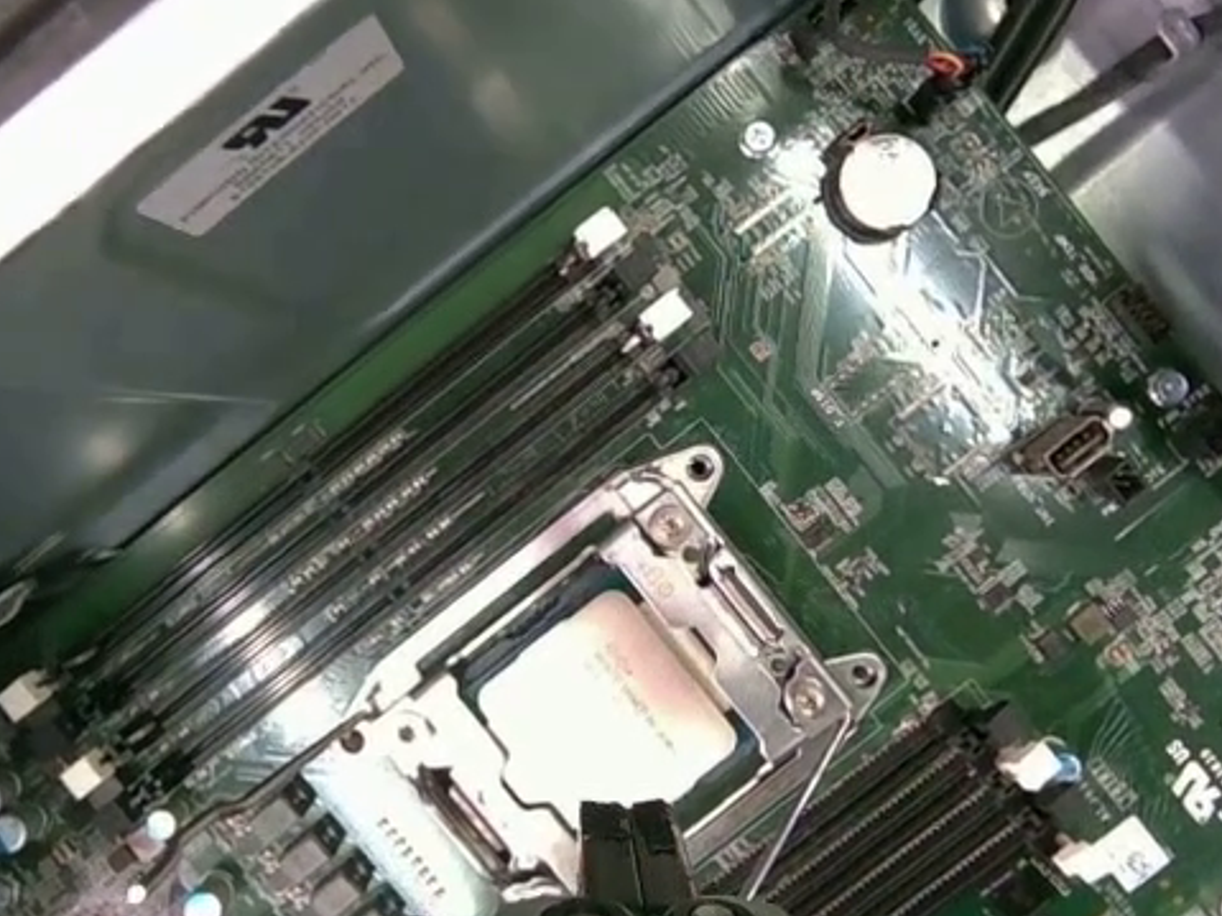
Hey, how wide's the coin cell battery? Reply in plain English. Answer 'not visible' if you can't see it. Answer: Somewhere near 23 millimetres.
